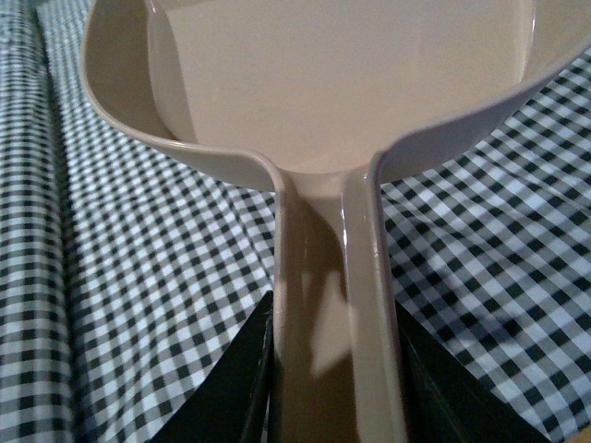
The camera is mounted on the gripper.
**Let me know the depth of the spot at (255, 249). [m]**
Approximately 0.361 m.

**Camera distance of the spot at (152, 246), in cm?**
Somewhere near 41.1 cm.

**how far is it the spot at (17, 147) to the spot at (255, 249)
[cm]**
About 40.1 cm, straight-line.

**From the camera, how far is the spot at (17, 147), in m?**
I'd estimate 0.508 m.

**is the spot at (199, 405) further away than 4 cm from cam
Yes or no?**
yes

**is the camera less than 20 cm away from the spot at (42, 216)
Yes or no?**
no

